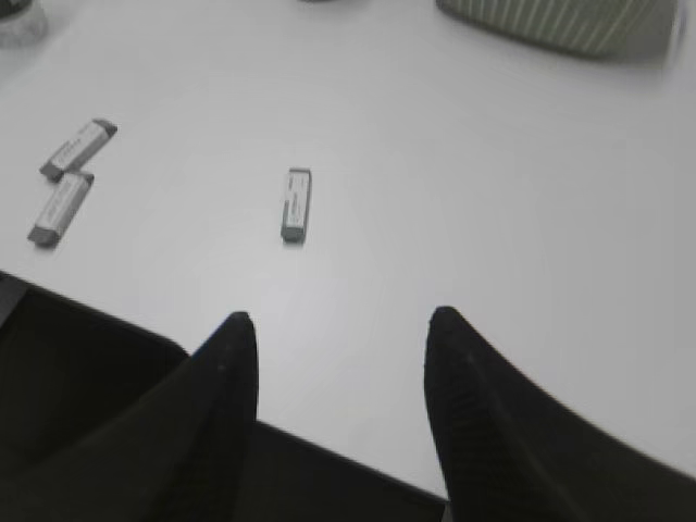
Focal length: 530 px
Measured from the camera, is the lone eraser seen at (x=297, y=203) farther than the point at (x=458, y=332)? Yes
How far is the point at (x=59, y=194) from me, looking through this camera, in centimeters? Roughly 37.0 centimeters
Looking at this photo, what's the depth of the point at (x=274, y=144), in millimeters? Roughly 403 millimeters
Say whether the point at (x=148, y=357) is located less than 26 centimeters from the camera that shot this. No
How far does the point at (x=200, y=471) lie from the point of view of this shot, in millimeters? Roughly 77 millimeters
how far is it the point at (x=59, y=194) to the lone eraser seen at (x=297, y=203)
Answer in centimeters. Roughly 16.4 centimeters
